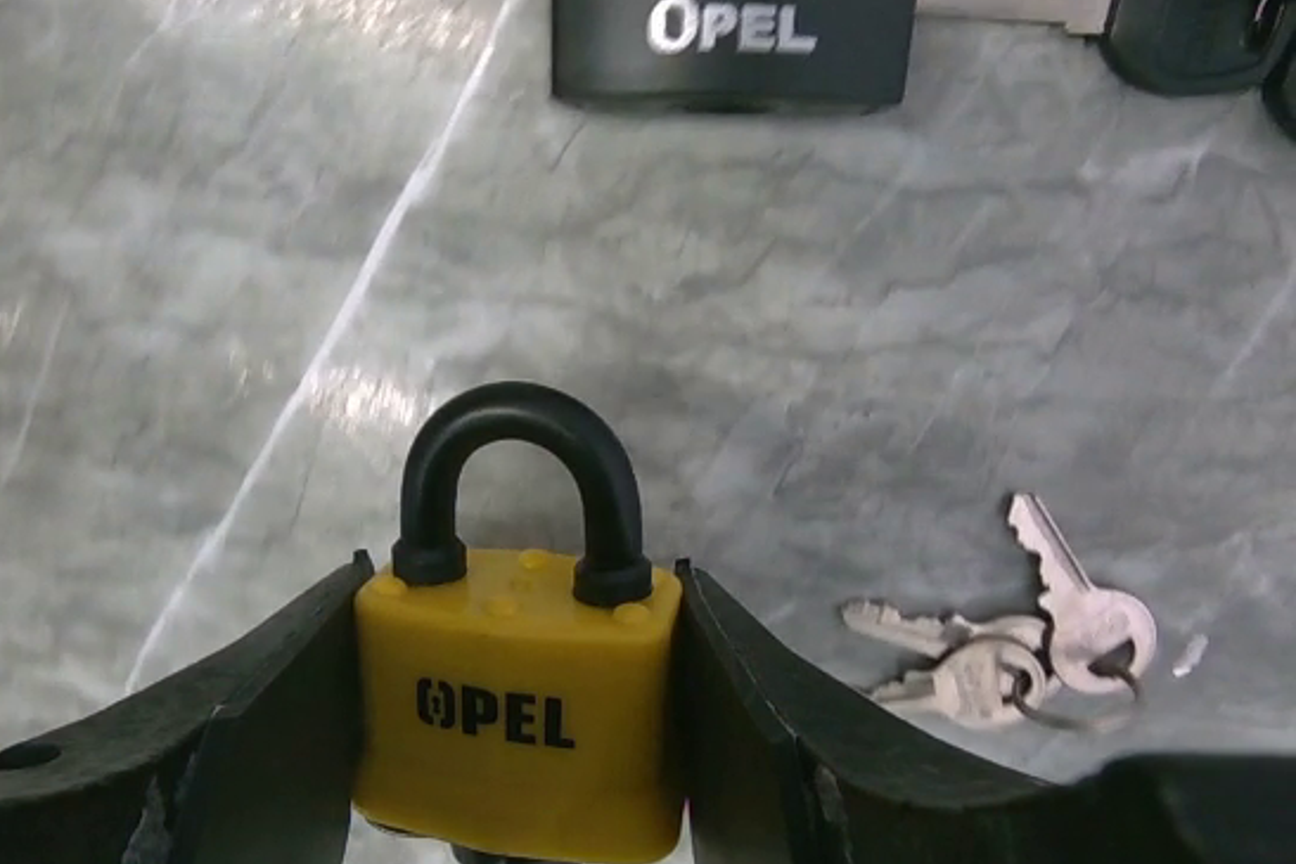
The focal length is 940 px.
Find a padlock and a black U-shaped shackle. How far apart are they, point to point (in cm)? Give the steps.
Padlock: at (515, 668), depth: about 11.9 cm
Black U-shaped shackle: at (503, 413), depth: about 12.2 cm
Difference across the image: about 3.3 cm
Depth difference = 12.2 - 11.9 = 0.3 cm
Total distance = sqrt(difference across the image^2 + depth difference^2) = sqrt(3.3^2 + 0.3^2) = 3.3 cm
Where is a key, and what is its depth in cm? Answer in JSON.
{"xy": [1183, 17], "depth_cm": 12.5}
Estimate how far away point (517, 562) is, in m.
0.135
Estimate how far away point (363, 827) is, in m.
0.196
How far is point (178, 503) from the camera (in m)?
0.173
